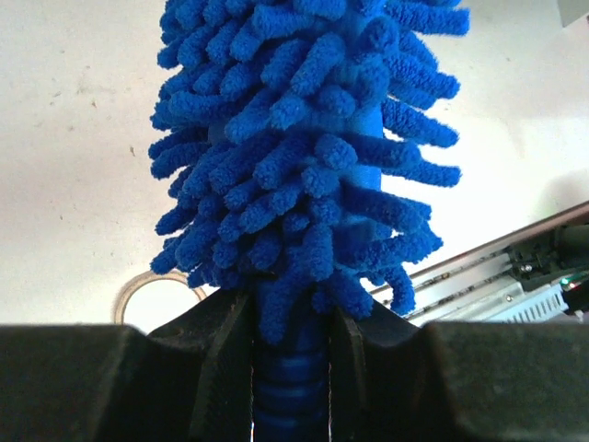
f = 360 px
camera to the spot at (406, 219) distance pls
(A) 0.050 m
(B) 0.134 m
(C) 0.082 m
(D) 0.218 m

(C) 0.082 m

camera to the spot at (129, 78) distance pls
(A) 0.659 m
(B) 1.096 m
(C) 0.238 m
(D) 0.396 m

(D) 0.396 m

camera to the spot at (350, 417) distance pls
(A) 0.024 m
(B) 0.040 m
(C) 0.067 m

(C) 0.067 m

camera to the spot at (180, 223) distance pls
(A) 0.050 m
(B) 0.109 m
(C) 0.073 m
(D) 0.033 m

(B) 0.109 m

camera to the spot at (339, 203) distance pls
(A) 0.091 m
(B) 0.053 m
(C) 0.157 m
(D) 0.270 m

(A) 0.091 m

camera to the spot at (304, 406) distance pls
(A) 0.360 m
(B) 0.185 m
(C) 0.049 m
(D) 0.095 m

(D) 0.095 m

